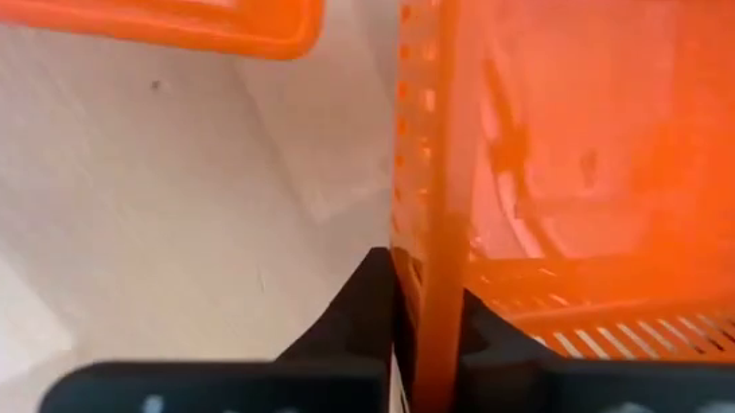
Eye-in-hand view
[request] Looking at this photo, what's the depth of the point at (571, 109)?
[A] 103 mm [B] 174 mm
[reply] [B] 174 mm
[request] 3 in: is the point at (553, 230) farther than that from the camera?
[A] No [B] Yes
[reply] [B] Yes
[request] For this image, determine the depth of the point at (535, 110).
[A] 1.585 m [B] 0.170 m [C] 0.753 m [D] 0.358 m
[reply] [B] 0.170 m
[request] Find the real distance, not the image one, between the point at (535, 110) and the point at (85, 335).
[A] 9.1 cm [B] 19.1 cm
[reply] [B] 19.1 cm
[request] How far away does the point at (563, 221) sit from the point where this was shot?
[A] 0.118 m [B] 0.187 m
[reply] [B] 0.187 m
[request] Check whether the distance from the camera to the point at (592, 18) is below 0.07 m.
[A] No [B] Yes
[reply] [A] No
